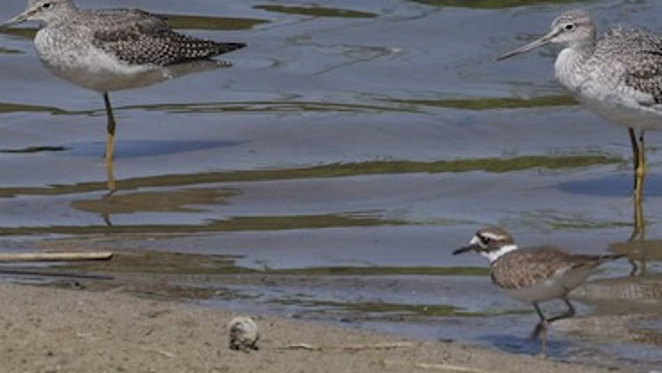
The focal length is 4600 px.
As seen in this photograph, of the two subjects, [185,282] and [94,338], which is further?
[185,282]

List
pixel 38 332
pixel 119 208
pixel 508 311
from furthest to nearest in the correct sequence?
pixel 119 208 > pixel 508 311 > pixel 38 332

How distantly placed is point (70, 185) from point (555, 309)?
16.8ft

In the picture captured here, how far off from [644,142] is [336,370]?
34.4ft

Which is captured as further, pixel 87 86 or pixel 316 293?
pixel 87 86

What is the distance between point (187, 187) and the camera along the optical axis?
924 inches

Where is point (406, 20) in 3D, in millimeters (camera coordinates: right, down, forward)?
(487, -1072, 29689)

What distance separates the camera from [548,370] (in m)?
16.2

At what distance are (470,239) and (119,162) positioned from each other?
13.4ft

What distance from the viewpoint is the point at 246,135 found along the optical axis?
2538 cm

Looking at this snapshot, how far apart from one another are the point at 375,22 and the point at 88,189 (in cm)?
642

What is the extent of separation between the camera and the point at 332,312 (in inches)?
729

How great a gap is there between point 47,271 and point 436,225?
3.08m

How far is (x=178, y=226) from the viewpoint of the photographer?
71.7ft

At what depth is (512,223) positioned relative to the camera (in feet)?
72.4

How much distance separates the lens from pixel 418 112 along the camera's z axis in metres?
26.1

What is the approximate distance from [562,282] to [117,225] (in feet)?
15.9

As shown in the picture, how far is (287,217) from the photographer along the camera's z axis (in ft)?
72.7

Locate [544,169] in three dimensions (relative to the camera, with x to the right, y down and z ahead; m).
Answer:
(1.12, -0.09, 24.05)

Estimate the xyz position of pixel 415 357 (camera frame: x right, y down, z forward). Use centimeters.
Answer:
(30, 60, 1618)

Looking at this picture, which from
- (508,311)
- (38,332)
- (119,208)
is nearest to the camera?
(38,332)

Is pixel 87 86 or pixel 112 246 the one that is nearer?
pixel 112 246

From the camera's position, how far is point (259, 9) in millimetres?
30483
